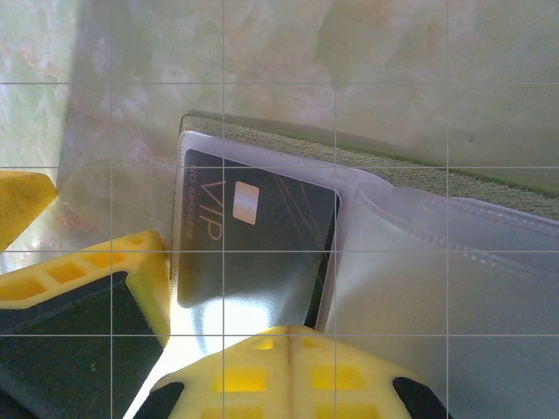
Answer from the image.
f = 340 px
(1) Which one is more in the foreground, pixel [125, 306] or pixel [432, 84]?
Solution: Pixel [432, 84]
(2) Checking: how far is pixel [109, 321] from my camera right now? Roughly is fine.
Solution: 4 inches
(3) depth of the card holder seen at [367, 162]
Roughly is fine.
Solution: 3 inches
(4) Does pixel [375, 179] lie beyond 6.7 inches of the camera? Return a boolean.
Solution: False
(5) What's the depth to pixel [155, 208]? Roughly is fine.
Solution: 5 inches
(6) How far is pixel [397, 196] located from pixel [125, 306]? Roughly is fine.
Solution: 3 inches
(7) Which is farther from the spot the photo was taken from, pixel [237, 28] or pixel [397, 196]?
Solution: Pixel [237, 28]
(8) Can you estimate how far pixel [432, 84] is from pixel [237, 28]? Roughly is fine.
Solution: 2 inches
